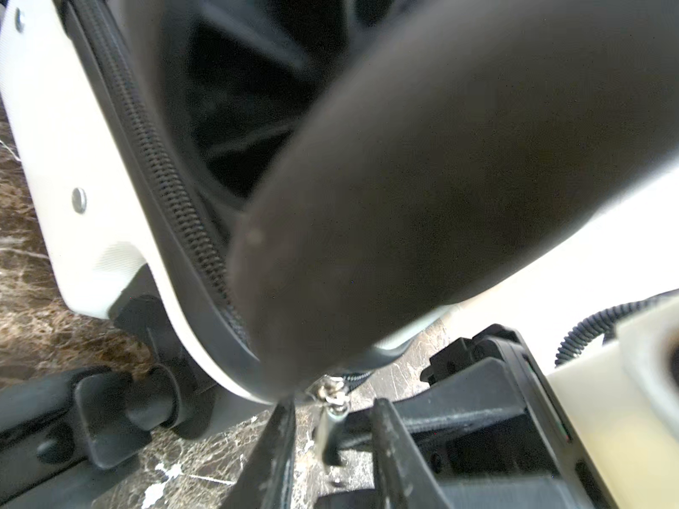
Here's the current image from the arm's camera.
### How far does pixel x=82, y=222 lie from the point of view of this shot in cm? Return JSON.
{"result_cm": 11.8}

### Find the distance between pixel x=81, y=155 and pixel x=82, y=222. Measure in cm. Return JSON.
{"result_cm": 2.6}

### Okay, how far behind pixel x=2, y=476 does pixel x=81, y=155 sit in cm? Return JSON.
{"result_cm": 2.9}

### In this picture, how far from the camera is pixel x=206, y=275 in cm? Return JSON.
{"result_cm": 8.6}

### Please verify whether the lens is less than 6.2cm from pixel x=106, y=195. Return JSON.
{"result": false}

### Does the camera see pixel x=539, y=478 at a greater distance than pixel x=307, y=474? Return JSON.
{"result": false}

